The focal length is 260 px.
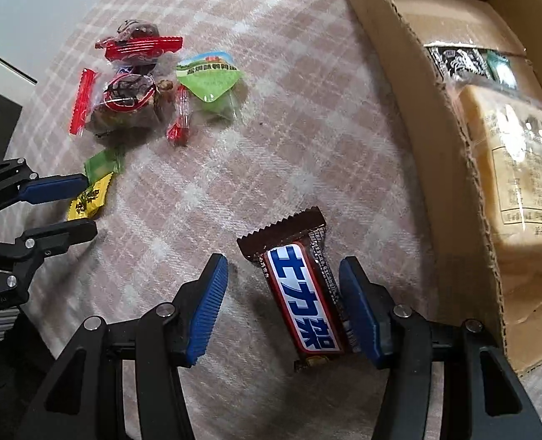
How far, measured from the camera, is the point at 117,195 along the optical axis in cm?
15.2

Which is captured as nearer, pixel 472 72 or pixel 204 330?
pixel 204 330

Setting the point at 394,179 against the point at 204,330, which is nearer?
the point at 204,330

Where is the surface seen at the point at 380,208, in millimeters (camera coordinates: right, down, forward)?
(55, -5, 122)

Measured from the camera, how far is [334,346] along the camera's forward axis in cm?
10.3

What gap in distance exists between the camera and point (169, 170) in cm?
14.6

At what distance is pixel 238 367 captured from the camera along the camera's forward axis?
12.6 centimetres

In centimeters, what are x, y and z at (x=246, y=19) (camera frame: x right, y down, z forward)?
(-2.0, -14.8, 14.7)

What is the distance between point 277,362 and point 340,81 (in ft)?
0.53

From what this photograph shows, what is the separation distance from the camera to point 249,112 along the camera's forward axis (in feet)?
0.46

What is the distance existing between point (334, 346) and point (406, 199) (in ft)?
0.27

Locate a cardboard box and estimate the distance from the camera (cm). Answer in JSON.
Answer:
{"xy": [459, 133], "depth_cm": 5.7}

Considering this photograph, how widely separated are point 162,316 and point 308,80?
0.461 feet

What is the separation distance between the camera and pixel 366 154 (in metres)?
0.12

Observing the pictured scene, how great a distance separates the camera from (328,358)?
106 mm

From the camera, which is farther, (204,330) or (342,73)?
(342,73)

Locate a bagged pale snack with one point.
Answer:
(530, 174)

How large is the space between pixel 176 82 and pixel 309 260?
146 millimetres

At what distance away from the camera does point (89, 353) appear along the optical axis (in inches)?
2.07
